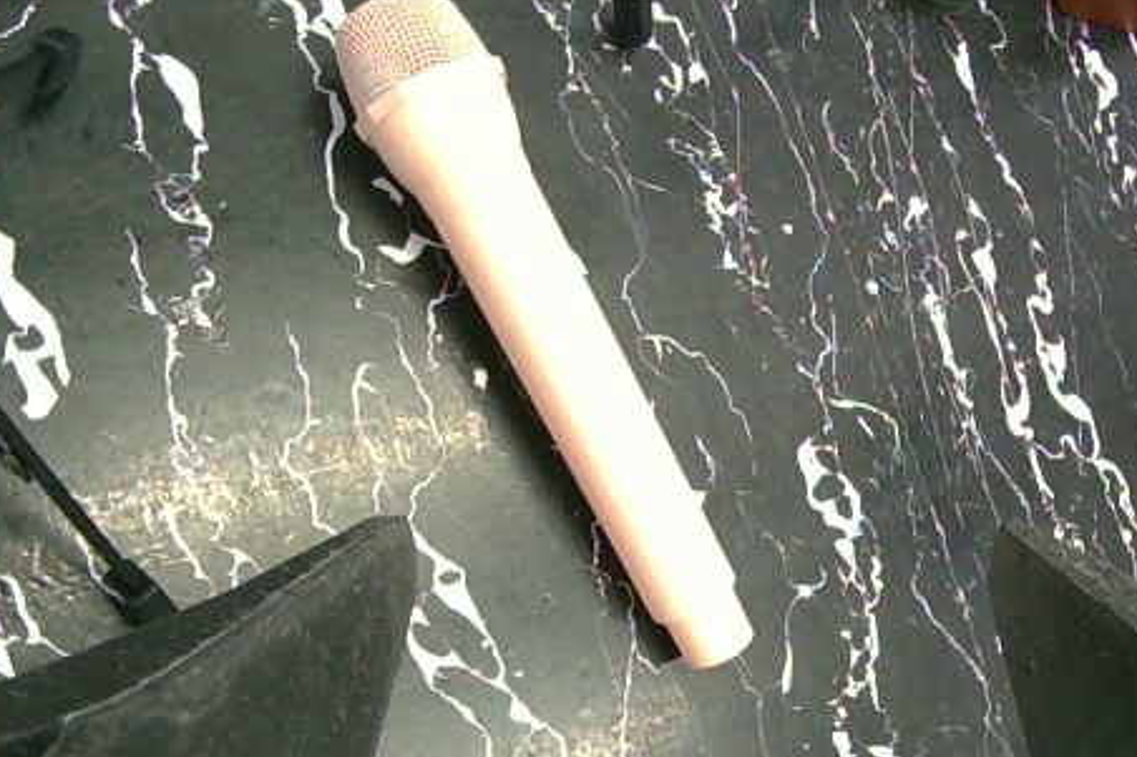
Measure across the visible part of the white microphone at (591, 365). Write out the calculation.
True size ≈ 22.7 cm
Edges: (370, 3), (748, 621)
Size in pixels = √((748 - 370)² + (621 - 3)²) = 724 px
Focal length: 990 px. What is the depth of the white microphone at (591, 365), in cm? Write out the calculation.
Depth = focal length · true size / size in pixels = 990 · 22.7 / 724 = 31.0 cm
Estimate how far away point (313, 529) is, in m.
0.286
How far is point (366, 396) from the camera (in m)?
0.304
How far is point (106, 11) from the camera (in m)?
0.285
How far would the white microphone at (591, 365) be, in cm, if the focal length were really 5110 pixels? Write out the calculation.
Depth = focal length · true size / size in pixels = 5110 · 22.7 / 724 = 160.2 cm
